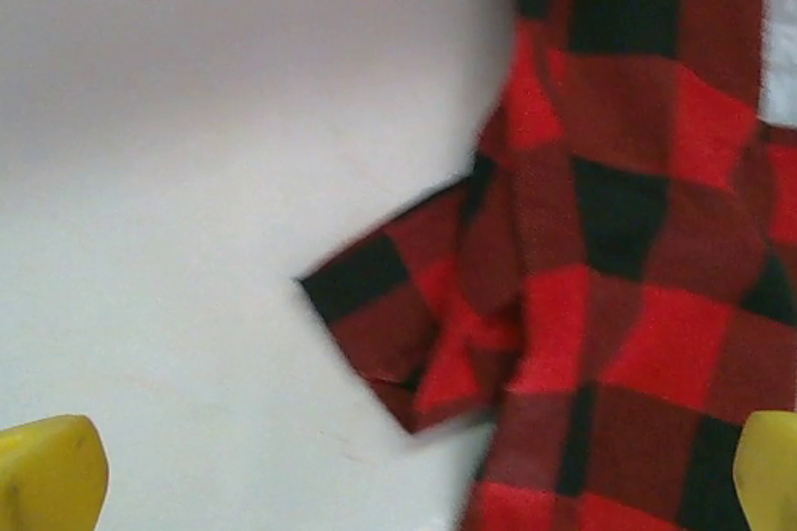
Input: what correction lines the end effector up with the white tag seen at (794, 42)? horizontal and vertical
Answer in a sentence.
Output: Slide 15.4 cm to the right and 2.3 cm up.
Input: Camera distance of the white tag seen at (794, 42)? Answer in a sentence.
Output: Its depth is about 25.5 cm.
